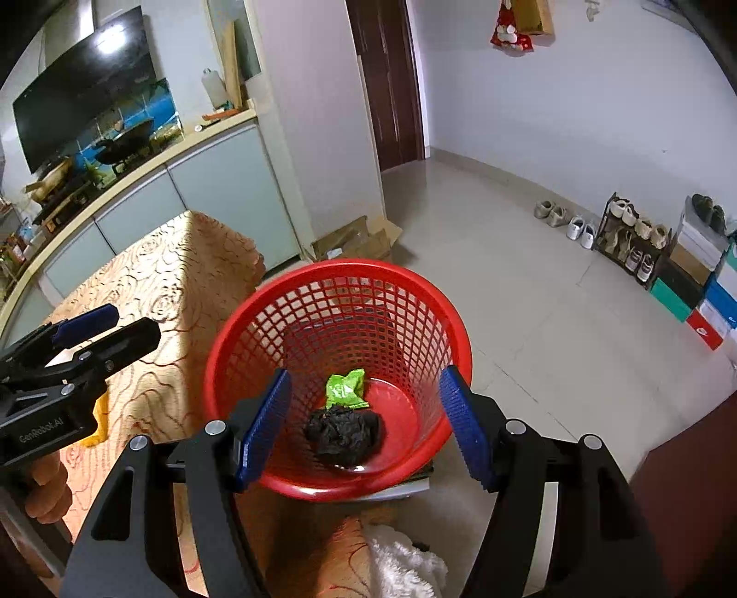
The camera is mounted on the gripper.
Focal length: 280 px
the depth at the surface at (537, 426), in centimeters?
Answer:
About 69 cm.
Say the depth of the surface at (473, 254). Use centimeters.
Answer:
Somewhere near 123 cm.
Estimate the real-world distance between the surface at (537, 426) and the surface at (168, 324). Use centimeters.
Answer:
It's about 92 cm.
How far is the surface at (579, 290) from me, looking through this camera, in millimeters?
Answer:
Around 975 mm.
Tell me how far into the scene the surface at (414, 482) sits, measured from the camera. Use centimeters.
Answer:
Close to 35 cm.
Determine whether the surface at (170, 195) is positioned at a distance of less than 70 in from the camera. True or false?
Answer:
true
